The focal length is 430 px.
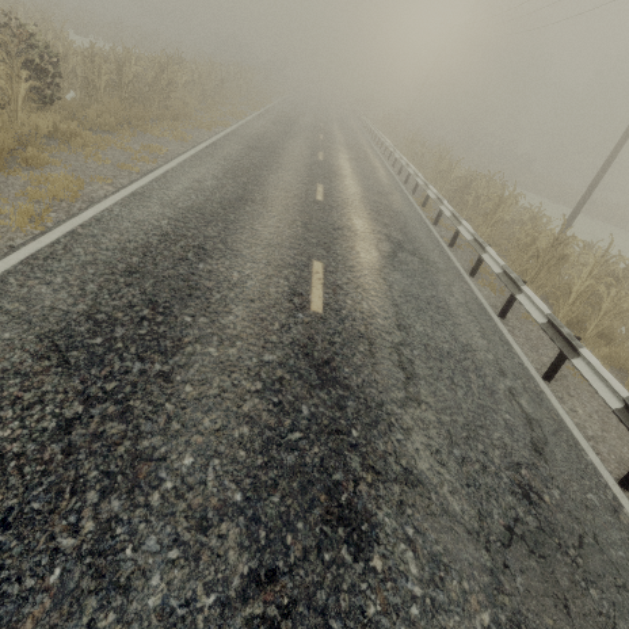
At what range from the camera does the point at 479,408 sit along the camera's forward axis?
211 inches

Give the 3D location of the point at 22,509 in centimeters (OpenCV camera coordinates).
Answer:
(-179, 118, 270)

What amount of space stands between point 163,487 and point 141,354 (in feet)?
4.81

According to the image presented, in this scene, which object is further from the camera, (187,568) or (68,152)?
(68,152)

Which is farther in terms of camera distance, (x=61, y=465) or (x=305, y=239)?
(x=305, y=239)

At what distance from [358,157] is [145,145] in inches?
448

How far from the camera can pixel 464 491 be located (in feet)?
13.4

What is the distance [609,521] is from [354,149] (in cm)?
2036

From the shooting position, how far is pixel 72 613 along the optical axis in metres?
2.36

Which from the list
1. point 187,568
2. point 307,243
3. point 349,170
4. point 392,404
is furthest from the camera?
point 349,170

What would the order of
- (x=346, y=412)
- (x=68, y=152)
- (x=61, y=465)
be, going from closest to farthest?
(x=61, y=465), (x=346, y=412), (x=68, y=152)

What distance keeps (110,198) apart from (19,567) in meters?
6.09

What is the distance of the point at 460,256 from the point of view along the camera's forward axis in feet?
38.7

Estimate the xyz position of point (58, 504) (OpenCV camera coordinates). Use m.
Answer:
(-1.61, 1.19, 2.79)

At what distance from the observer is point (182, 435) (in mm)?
3520

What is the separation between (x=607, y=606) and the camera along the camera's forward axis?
362cm

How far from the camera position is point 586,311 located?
36.8 ft

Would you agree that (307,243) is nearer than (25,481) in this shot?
No

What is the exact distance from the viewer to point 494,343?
7.25m

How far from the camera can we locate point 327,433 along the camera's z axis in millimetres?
4076

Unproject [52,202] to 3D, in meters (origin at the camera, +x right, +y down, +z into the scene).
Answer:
(-4.17, -1.79, 6.71)
